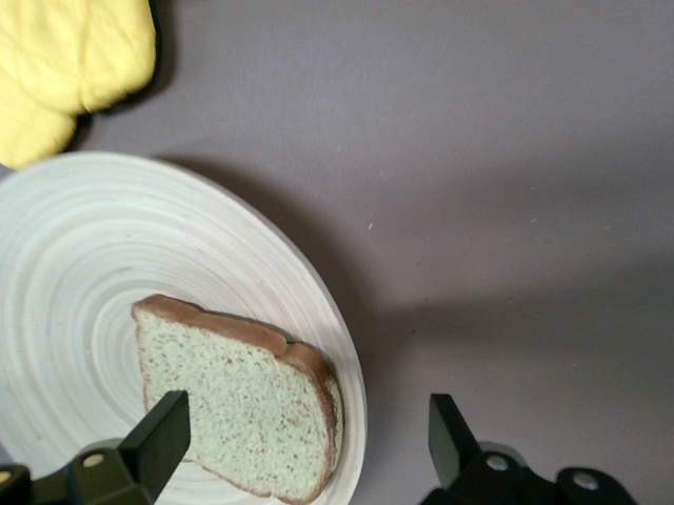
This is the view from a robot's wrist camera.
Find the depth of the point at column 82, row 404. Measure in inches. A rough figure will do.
around 12 in
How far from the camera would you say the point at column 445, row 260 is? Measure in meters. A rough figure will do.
around 0.23 m
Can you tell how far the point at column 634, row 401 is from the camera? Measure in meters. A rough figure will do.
around 0.22 m
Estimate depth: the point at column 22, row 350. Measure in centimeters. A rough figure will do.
around 31 cm
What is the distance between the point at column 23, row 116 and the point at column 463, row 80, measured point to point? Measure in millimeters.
around 266 mm
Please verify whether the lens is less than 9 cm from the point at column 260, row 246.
no
